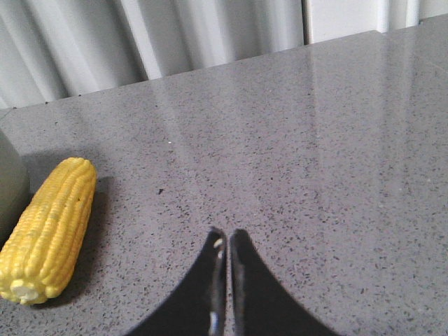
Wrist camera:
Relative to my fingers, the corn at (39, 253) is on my left.
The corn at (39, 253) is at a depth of 23.8 centimetres.
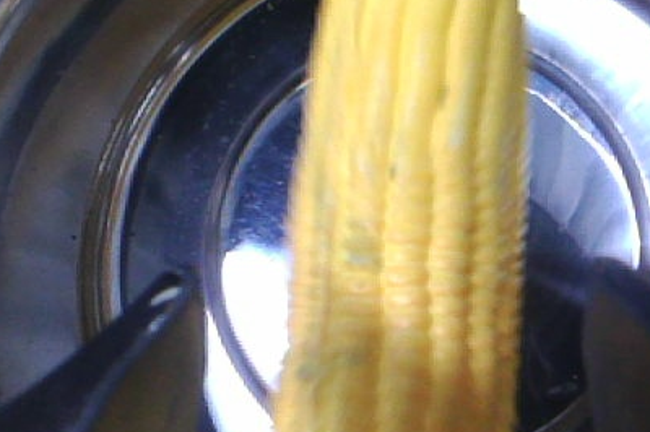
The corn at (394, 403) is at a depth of 12.7 centimetres.
